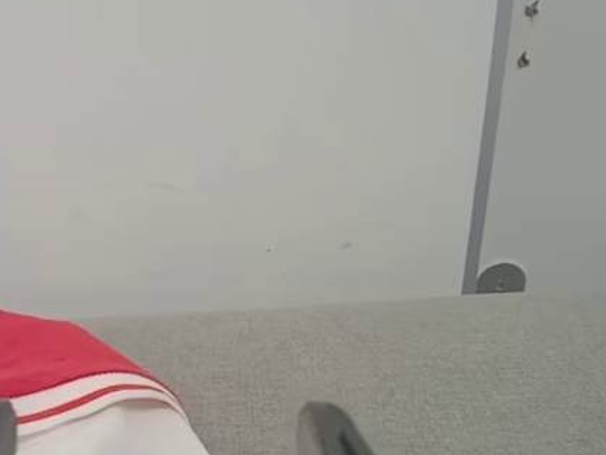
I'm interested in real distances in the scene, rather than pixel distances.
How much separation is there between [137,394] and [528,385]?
0.195 m

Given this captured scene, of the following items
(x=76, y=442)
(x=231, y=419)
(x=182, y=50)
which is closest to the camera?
(x=76, y=442)

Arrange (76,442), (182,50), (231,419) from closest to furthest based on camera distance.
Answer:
1. (76,442)
2. (231,419)
3. (182,50)

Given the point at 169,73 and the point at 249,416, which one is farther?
the point at 169,73

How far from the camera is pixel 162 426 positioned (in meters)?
0.234

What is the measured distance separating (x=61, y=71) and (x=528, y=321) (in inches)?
14.74

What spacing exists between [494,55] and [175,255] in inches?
11.19

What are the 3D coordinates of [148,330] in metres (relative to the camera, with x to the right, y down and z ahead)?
(-0.088, 0.059, 0.411)

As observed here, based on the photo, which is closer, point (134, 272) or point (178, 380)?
point (178, 380)

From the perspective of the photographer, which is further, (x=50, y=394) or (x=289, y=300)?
(x=289, y=300)

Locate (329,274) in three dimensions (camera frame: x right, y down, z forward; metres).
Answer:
(0.022, 0.040, 0.633)

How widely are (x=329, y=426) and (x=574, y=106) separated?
61.4cm

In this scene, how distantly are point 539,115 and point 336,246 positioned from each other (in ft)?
0.646

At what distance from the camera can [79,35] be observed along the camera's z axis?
0.546 metres

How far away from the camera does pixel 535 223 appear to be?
2.284ft

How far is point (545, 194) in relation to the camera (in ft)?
2.256

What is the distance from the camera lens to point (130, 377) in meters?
0.241

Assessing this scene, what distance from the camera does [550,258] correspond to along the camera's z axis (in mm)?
709

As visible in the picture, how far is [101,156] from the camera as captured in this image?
0.575 meters

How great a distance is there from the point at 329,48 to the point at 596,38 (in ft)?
0.729

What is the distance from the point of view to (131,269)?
1.999 ft

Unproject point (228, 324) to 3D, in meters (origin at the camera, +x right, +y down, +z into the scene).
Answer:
(-0.041, 0.055, 0.415)

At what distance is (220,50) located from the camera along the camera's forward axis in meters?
0.562
